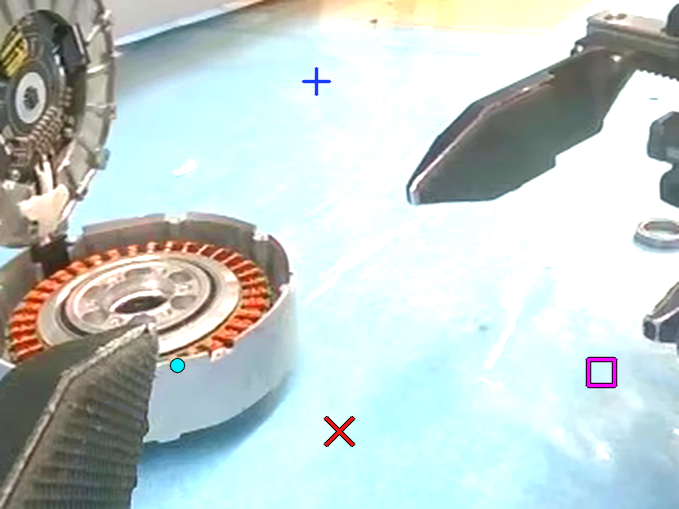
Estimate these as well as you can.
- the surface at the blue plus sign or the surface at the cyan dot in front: the surface at the cyan dot
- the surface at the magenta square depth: 22.5 centimeters
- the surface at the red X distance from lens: 21.3 centimeters
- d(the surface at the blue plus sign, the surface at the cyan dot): 36.8 centimeters
